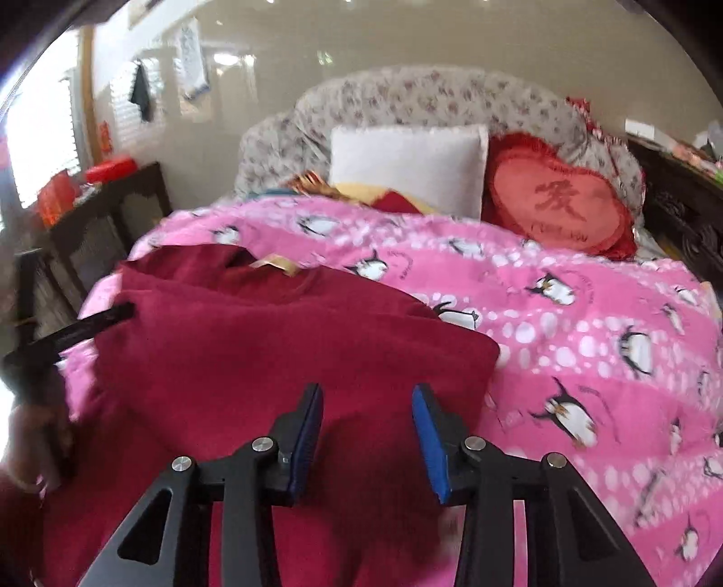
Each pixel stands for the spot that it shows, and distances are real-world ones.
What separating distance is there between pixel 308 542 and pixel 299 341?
0.117m

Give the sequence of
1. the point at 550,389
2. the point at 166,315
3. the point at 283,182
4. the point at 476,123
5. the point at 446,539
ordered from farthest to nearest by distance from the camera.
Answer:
1. the point at 283,182
2. the point at 476,123
3. the point at 166,315
4. the point at 550,389
5. the point at 446,539

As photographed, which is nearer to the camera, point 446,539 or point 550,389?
point 446,539

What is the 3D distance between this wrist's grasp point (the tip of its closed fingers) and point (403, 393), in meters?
0.020

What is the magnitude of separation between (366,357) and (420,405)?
55 millimetres

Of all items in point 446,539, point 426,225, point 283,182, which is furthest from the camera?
point 283,182

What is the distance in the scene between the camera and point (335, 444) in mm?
115

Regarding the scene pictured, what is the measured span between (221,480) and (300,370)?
0.329 ft

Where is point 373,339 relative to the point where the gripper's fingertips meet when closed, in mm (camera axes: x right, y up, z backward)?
(4, 26, -31)

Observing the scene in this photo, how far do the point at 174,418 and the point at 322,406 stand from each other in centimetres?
11.2

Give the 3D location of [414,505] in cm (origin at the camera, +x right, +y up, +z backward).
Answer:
(2.2, -7.8, -9.9)

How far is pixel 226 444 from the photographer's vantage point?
5.18 inches

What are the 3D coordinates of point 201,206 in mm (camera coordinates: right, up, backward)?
(-950, 677, -1339)

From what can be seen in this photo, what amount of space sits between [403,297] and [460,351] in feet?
0.249

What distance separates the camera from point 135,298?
207 mm

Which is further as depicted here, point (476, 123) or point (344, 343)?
point (476, 123)

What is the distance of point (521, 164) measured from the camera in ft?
1.723

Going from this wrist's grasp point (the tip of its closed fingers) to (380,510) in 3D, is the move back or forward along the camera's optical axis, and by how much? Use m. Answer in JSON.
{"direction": "back", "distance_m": 0.033}

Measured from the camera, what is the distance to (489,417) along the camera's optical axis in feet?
0.486

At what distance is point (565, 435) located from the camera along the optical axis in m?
0.127

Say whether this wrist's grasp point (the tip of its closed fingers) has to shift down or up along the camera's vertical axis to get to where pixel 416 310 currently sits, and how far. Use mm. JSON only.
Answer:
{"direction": "up", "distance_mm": 44}

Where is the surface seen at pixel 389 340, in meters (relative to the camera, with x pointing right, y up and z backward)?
(0.015, -0.011, -0.159)

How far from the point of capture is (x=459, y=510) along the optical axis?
0.102 m

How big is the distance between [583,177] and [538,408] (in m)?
0.657

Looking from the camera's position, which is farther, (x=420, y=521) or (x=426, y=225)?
(x=426, y=225)

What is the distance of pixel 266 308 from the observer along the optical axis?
19.4 cm

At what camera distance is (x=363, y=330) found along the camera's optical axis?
0.550ft
